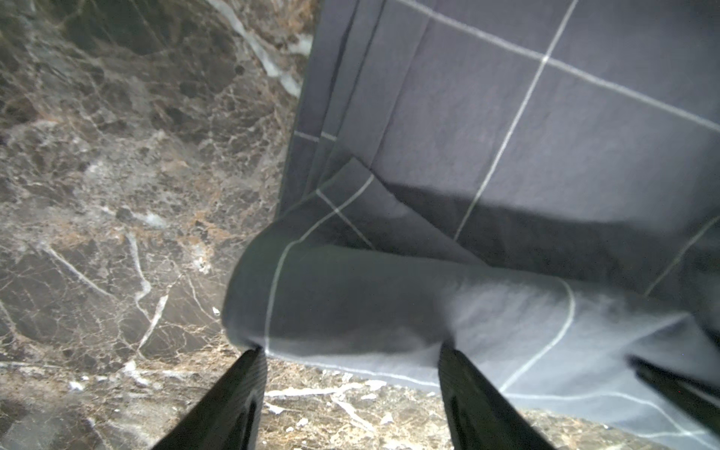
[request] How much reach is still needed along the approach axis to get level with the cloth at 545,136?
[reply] roughly 3.0 cm
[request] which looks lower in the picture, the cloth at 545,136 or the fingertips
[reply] the fingertips
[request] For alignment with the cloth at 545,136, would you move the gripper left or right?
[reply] right
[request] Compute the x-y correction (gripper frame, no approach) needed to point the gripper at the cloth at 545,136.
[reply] right by 6.8 cm; up by 7.3 cm
